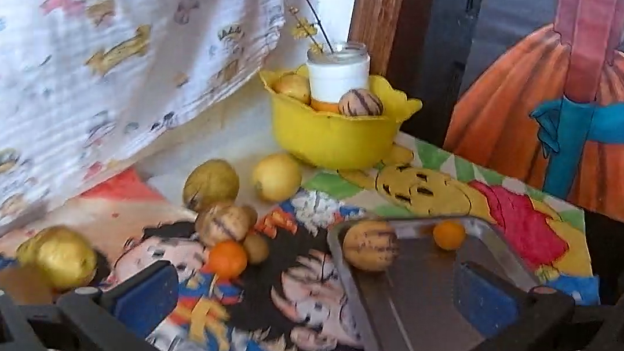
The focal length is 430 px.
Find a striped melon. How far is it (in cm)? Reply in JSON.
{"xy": [370, 244], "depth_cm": 38.1}
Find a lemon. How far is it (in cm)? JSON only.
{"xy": [277, 177], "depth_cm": 46.7}
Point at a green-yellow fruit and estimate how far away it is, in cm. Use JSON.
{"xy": [211, 186], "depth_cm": 41.7}
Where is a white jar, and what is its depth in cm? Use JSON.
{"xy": [338, 74], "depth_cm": 51.9}
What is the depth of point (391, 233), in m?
0.39
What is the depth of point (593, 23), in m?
0.68
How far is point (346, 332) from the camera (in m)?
0.33
